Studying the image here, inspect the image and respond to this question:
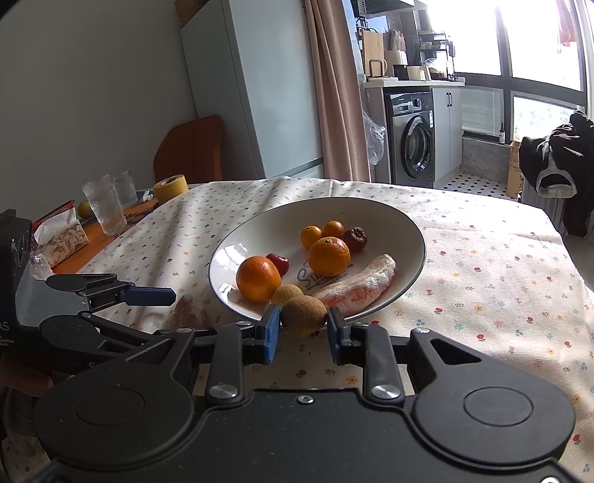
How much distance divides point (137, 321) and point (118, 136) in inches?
48.50

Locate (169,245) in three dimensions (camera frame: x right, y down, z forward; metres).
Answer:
(-0.199, 0.000, 0.374)

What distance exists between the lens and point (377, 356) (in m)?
0.074

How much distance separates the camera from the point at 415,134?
5.403 ft

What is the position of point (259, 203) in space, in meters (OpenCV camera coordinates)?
(-0.078, -0.071, 0.471)

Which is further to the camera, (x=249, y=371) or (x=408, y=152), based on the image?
(x=408, y=152)

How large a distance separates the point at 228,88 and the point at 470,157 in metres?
2.290

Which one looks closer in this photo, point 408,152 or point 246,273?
point 246,273

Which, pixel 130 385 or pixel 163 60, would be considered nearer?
pixel 130 385

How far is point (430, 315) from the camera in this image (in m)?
0.209

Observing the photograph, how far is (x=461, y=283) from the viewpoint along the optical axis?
0.231m

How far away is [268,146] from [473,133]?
221.5 centimetres

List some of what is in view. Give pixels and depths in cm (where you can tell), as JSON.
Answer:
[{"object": "peeled citrus segment", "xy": [356, 288], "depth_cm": 21.1}, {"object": "yellow tape roll", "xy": [170, 188], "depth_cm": 55.5}, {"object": "tissue box", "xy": [61, 232]}, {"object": "white bowl", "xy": [371, 211], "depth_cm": 31.1}, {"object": "brown longan", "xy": [303, 315], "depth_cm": 13.0}]

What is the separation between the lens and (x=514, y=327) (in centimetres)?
17.3

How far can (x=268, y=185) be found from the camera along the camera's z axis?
0.551 m

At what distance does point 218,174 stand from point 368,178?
737 mm

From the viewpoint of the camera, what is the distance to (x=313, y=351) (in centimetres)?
20.3

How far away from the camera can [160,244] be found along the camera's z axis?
40.3cm
